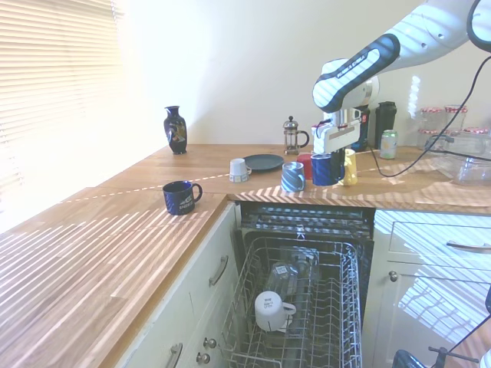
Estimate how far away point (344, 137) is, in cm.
92.9
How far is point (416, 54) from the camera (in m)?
0.587
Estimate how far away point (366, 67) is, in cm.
64.3
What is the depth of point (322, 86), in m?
0.750
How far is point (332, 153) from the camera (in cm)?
94.8
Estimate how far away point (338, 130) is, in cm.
91.0
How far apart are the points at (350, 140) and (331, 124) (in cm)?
9.8
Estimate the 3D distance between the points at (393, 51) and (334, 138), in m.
0.331
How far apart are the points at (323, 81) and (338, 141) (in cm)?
22.5
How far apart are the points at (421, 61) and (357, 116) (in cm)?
32.3
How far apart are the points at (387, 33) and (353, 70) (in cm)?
9.5
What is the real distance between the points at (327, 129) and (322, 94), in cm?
14.2
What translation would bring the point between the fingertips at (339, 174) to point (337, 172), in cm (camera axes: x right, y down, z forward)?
-1.0, -0.5, -0.7
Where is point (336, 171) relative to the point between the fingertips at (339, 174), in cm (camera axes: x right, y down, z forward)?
-1.2, -1.0, -0.8
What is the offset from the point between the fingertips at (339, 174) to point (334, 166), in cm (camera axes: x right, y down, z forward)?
-1.9, -2.4, -1.3
